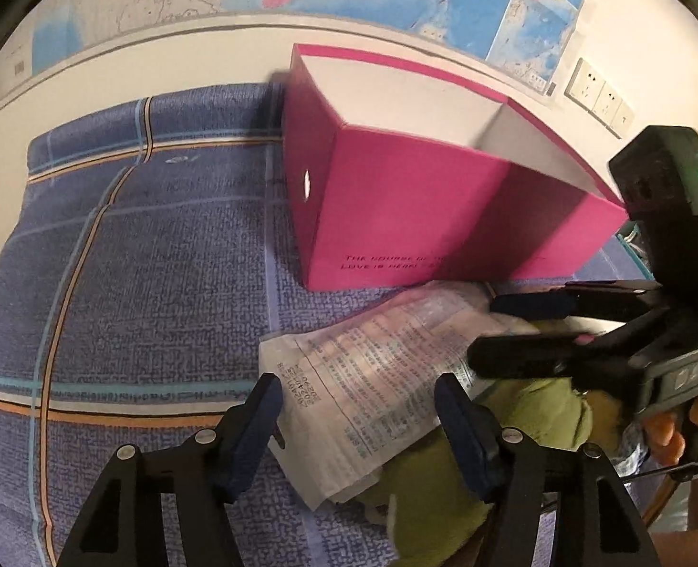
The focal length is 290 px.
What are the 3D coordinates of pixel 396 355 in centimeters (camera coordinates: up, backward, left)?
(-3.4, -13.6, -2.2)

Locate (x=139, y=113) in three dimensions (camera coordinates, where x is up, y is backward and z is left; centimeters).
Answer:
(20.2, -23.4, 24.5)

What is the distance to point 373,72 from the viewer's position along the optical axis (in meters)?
0.270

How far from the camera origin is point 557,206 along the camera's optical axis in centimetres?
15.2

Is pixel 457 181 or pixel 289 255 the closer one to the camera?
pixel 457 181

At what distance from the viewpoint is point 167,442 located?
0.344 feet

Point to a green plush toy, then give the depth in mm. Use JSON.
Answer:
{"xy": [453, 501], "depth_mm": 76}

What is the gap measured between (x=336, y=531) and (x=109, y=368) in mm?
143

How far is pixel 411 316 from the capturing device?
0.537ft

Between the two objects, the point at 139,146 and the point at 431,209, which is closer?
the point at 431,209

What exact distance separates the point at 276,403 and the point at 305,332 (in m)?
0.057

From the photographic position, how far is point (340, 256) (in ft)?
0.515

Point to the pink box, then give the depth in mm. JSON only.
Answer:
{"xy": [429, 206], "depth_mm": 138}

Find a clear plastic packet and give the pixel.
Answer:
(381, 373)

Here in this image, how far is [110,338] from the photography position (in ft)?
0.419

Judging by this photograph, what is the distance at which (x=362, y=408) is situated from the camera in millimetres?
112

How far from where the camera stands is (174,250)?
17.5 cm

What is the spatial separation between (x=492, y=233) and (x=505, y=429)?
0.127m

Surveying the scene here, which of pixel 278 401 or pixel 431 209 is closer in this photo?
pixel 278 401

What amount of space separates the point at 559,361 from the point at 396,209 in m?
0.099
